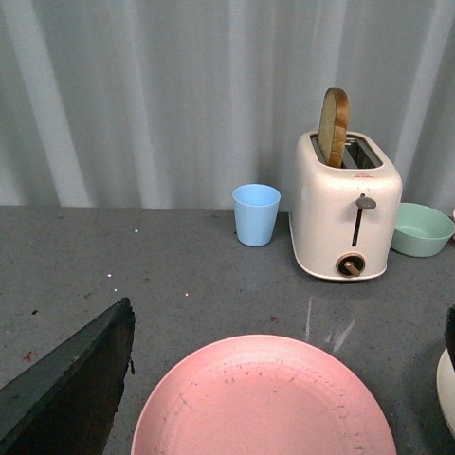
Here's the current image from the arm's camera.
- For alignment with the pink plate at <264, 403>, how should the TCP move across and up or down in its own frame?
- 0.002 metres to the right / 0.274 metres down
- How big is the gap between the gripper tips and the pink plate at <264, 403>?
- 0.322 metres
